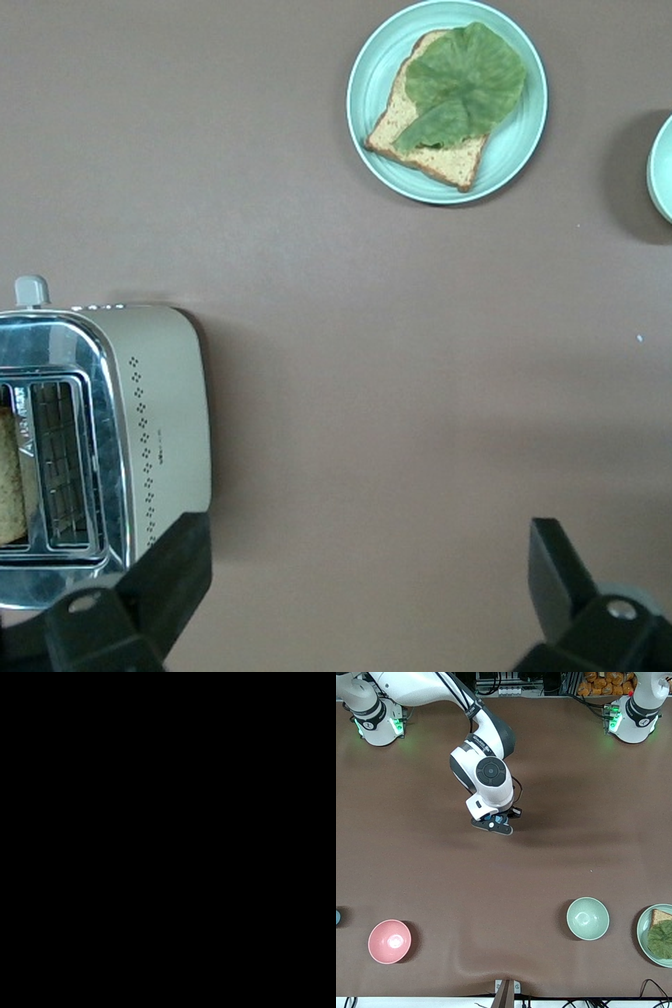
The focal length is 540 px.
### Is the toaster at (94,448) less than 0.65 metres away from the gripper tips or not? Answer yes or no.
yes

